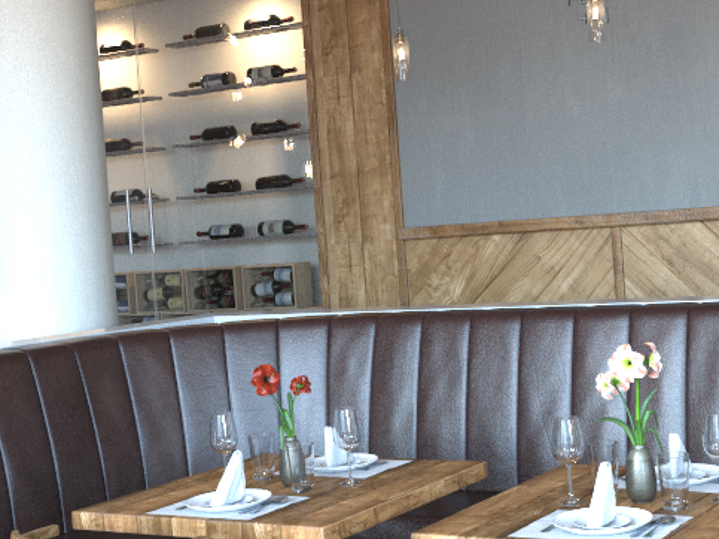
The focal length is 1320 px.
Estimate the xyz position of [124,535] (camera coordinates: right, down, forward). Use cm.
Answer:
(-79, 89, 455)

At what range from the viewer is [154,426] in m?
5.10

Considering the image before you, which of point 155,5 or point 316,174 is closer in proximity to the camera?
point 316,174

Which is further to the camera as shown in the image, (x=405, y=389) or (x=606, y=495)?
(x=405, y=389)

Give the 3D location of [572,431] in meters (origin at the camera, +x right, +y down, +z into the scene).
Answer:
(0.53, 0.40, 3.24)

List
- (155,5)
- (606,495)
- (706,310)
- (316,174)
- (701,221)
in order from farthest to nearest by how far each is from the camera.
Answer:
1. (155,5)
2. (316,174)
3. (701,221)
4. (706,310)
5. (606,495)

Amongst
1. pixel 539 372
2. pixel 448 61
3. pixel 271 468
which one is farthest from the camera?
pixel 448 61

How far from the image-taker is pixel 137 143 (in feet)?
28.8

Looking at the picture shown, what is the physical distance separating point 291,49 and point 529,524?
5.38 metres

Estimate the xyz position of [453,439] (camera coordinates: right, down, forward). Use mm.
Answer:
(350, 631, 4888)

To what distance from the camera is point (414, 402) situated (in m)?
5.00

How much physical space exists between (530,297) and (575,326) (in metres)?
2.52

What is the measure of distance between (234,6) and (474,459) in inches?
170

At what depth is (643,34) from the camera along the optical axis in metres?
6.75

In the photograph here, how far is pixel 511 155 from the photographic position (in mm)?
7221

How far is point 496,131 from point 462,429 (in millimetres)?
2773

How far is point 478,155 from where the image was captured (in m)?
7.34

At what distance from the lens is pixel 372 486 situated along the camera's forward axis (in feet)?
12.2

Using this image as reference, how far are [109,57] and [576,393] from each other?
521 centimetres

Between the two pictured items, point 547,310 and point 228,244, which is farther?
point 228,244

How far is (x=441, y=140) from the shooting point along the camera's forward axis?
747cm

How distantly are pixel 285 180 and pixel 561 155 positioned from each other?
1886 mm

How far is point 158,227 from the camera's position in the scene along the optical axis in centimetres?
872
